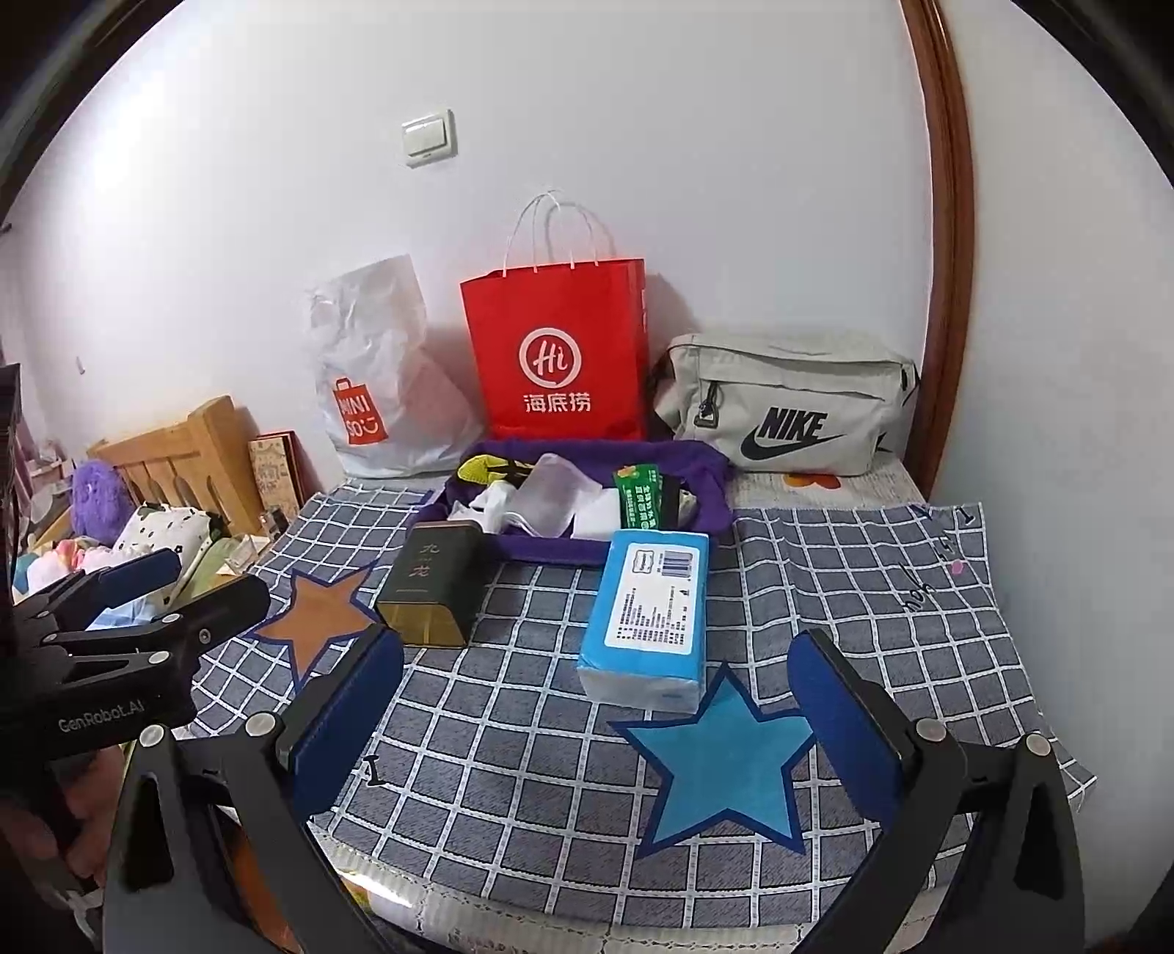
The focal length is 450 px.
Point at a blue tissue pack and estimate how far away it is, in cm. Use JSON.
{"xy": [642, 654], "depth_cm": 31.2}
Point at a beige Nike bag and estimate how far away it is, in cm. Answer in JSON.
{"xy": [792, 402], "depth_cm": 53.8}
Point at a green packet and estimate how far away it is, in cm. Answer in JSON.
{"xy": [637, 481], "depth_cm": 52.3}
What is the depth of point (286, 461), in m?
0.850
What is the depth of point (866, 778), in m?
0.065
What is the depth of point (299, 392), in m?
0.800
